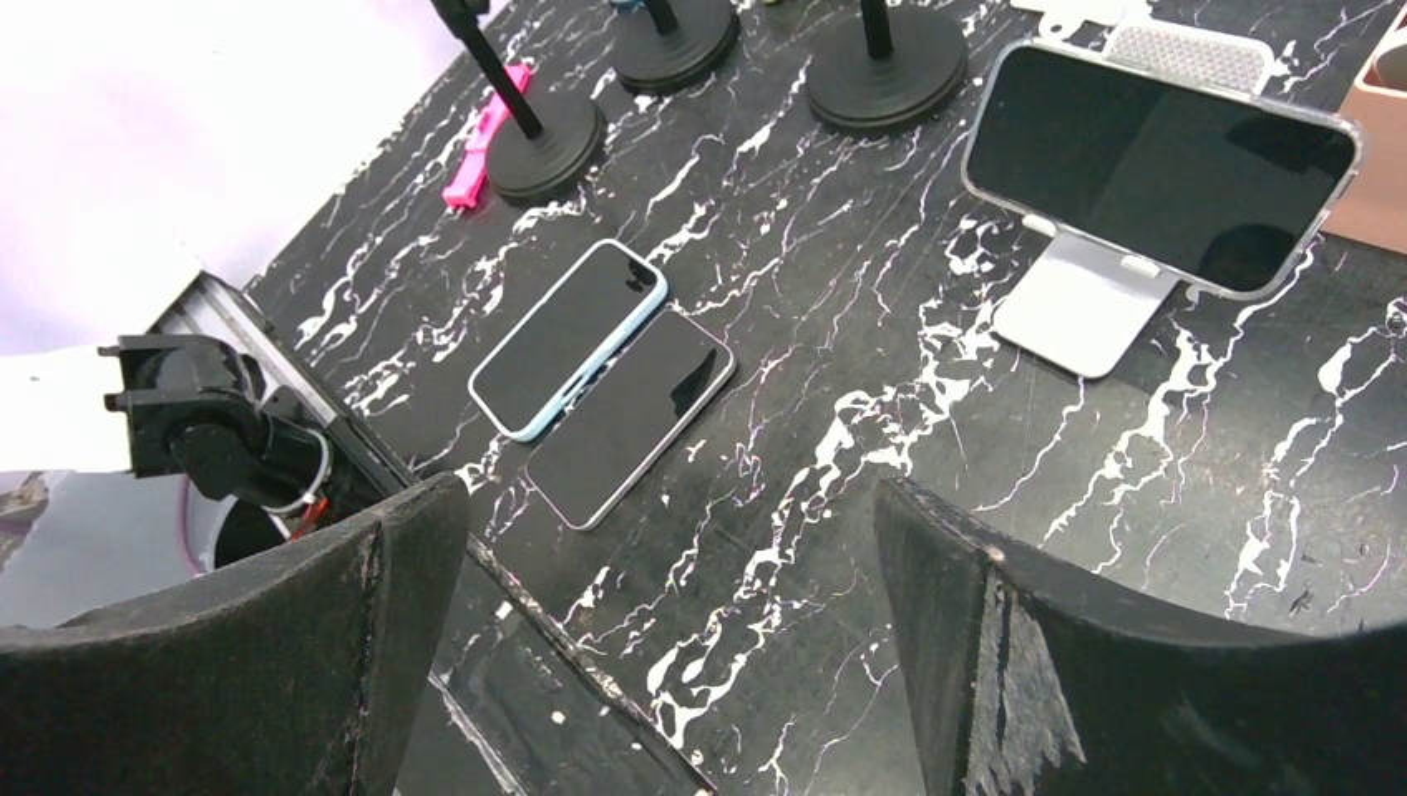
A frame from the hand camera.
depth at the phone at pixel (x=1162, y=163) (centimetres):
31
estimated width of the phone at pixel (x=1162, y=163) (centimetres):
7
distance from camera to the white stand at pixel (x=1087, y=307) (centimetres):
38
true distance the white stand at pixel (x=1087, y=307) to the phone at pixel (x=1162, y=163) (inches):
4
